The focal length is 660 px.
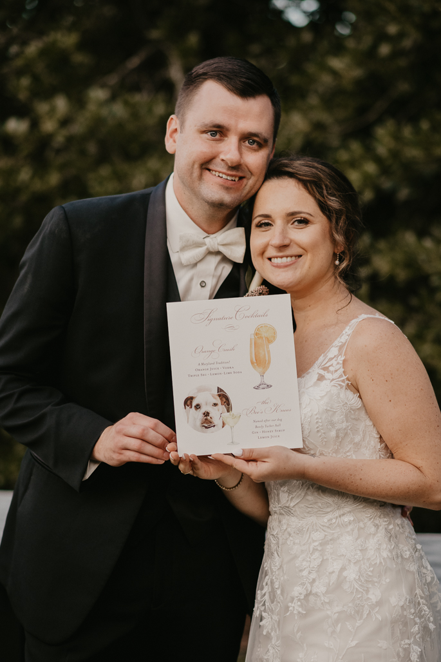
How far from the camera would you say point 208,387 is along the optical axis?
2.01 metres

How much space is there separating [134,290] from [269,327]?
0.55m

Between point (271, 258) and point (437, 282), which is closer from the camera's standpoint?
point (271, 258)

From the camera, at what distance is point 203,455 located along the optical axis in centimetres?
200

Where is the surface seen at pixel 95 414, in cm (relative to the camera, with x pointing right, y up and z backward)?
(-42, -28, -221)

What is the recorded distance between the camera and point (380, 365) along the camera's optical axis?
6.90 ft

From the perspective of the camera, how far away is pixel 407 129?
16.0 feet

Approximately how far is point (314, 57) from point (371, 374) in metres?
4.15

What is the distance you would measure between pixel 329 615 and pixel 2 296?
17.8ft

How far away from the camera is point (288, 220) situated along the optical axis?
233 cm

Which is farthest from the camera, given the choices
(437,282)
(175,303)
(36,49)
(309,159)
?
(36,49)

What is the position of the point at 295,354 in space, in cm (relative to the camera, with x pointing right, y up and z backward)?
(25, -8, -218)

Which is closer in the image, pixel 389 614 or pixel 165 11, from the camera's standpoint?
pixel 389 614

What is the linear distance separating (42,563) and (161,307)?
965 millimetres

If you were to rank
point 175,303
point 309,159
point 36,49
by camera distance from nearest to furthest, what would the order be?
point 175,303 → point 309,159 → point 36,49

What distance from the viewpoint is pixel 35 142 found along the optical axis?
5.86 m

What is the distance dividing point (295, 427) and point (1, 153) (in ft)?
16.4

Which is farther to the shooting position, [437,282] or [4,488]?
[4,488]

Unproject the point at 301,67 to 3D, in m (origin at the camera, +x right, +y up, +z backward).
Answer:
(0.71, 2.28, -5.78)

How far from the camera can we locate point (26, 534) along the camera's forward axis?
2314 millimetres

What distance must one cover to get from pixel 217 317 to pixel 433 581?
46.5 inches

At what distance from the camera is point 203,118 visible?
2423 mm

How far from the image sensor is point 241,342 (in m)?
2.03
